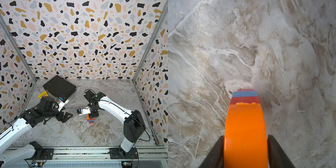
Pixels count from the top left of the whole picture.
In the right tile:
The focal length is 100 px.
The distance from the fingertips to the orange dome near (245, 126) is 2cm.
